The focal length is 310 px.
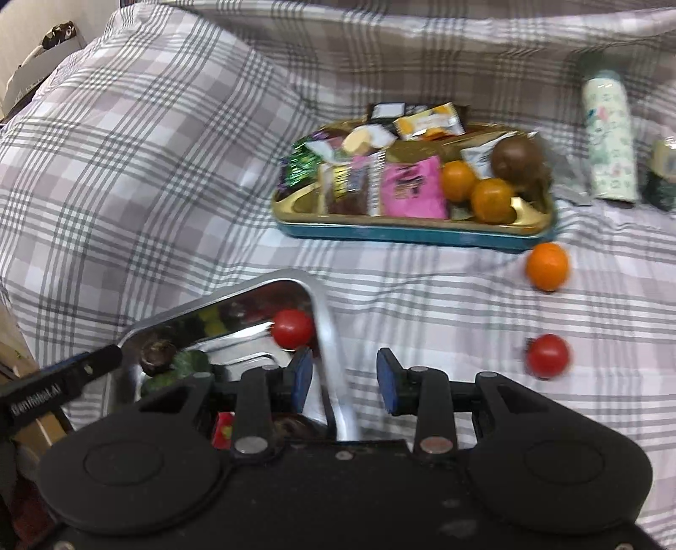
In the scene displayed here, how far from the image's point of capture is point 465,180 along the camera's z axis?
0.250 metres

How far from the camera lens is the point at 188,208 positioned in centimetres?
31.4

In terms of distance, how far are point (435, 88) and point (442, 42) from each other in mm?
94

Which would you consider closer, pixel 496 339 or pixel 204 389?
pixel 204 389

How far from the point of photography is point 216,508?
38 mm

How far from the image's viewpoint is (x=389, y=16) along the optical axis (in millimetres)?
281

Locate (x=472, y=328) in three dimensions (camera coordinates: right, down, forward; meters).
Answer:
(0.098, 0.040, 0.231)

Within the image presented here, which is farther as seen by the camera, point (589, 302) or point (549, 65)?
point (549, 65)

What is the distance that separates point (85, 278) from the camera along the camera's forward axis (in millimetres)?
240

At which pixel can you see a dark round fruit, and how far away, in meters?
[157,356], 0.255 meters

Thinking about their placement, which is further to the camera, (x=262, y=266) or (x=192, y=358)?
(x=262, y=266)

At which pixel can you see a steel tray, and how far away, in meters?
[325, 322], 0.226 meters

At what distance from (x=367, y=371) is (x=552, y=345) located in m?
0.138

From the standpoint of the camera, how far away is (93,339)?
0.833ft

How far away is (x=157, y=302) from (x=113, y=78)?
11.69 inches

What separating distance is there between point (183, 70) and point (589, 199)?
511 millimetres

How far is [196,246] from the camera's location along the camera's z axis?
12.80 inches

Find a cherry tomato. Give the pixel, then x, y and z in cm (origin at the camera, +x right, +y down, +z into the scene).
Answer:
(293,328), at (-4.1, 3.9, 23.7)

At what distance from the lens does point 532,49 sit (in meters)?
0.239

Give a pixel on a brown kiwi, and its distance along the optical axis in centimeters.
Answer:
(518, 159), 25.3 centimeters

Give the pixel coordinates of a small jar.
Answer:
(663, 174)

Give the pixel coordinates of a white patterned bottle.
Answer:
(609,144)

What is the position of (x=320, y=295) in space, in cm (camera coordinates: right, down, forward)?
(-2.0, 1.4, 24.2)
